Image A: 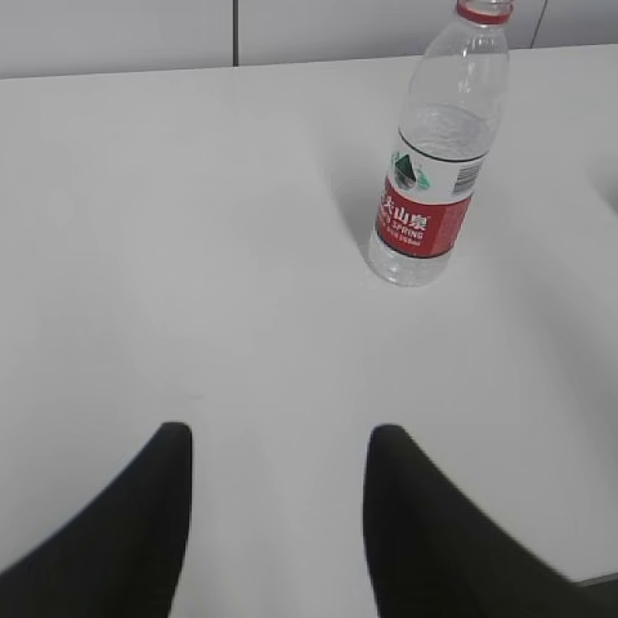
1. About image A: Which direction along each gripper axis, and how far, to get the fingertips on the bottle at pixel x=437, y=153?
right: 0.098 metres; up: 0.009 metres; forward: 0.297 metres
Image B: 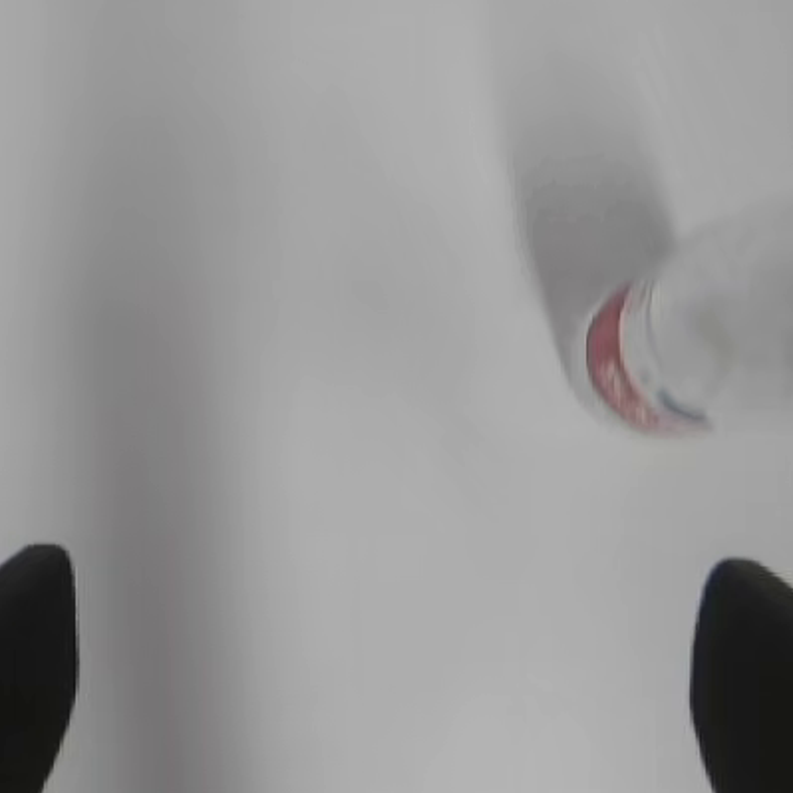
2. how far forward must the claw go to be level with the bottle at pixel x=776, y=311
around 0.140 metres
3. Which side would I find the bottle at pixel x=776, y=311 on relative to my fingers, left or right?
right
